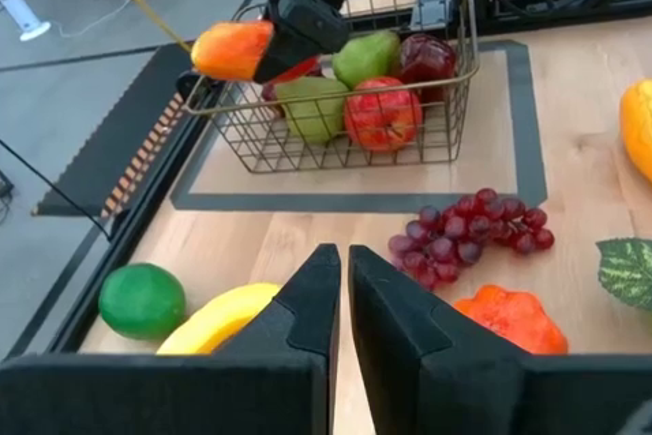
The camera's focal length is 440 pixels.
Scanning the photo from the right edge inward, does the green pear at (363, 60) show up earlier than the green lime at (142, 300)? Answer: yes
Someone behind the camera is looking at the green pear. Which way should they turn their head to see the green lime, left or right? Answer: left
